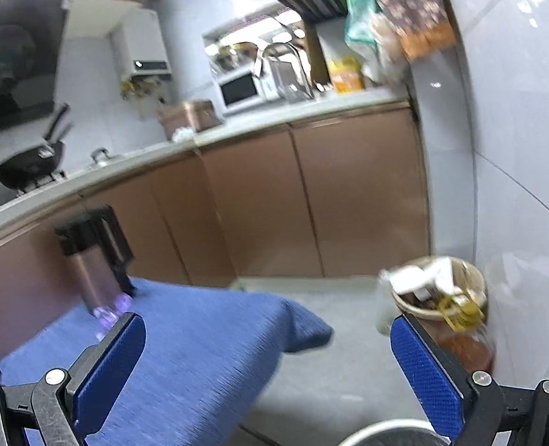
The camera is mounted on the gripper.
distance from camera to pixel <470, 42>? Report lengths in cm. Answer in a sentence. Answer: Seen from the camera, pixel <470, 42> lies at a depth of 41.3 cm.
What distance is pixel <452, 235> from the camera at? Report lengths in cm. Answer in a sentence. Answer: By my estimate, pixel <452, 235> is 75.9 cm from the camera.
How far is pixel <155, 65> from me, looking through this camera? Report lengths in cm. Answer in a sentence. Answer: Along the camera's viewing axis, pixel <155, 65> is 148.0 cm out.
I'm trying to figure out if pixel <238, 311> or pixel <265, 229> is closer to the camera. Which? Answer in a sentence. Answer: Of pixel <238, 311> and pixel <265, 229>, nearest the camera position is pixel <238, 311>.
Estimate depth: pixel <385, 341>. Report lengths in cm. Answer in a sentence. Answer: Along the camera's viewing axis, pixel <385, 341> is 89.1 cm out.
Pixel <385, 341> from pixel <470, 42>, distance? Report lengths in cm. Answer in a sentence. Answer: From pixel <385, 341> to pixel <470, 42> it is 92.5 cm.
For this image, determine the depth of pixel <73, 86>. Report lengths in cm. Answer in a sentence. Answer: Pixel <73, 86> is at a depth of 113.7 cm.
